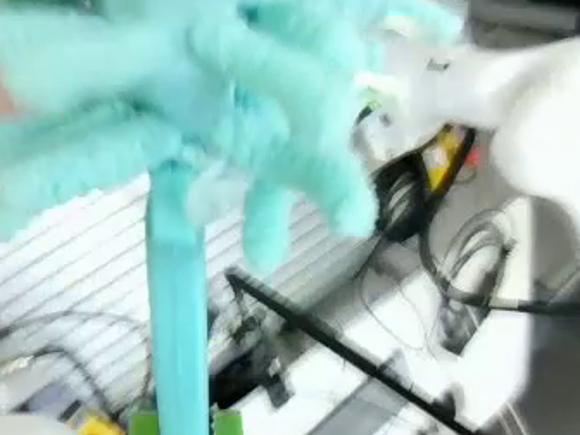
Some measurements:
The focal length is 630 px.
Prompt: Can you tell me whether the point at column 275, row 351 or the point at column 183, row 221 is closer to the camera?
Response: the point at column 183, row 221

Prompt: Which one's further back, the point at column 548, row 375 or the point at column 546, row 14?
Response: the point at column 548, row 375

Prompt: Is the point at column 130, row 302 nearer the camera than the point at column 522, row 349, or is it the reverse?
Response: the point at column 130, row 302

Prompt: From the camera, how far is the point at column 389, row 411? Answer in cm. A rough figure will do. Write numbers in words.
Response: one hundred fifteen centimetres

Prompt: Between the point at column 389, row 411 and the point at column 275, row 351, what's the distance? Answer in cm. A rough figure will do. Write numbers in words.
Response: thirty-two centimetres

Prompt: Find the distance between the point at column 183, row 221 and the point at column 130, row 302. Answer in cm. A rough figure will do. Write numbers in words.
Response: eighty-one centimetres

